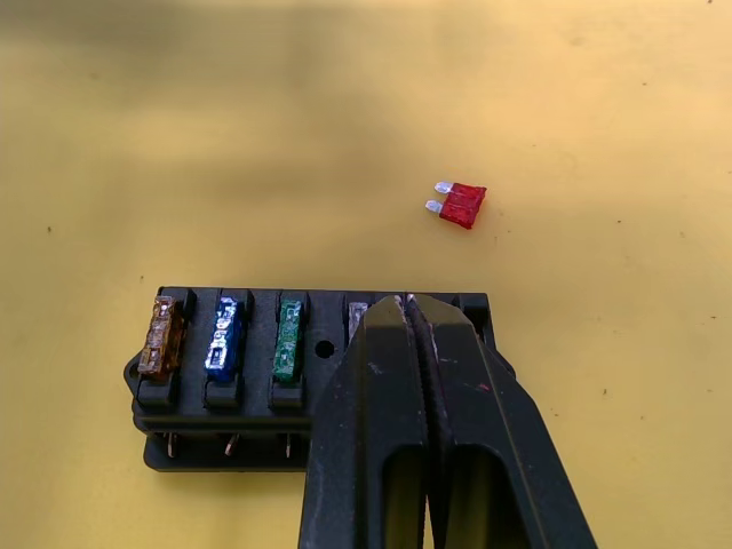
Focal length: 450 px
Say whether the spot at pixel (275,482) is located less than 17 cm from the camera that shot this. Answer yes or no.
=> Yes.
From the camera, how far is the spot at pixel (315,48)? I need it in cm. No need to be exact.
=> ~20 cm.
which of the spot at pixel (71,301) and the spot at pixel (539,28) does the camera see from farther away
=> The spot at pixel (539,28).
Find the depth of the spot at pixel (389,80). I need it in cm. No need to be exact.
=> ~19 cm.
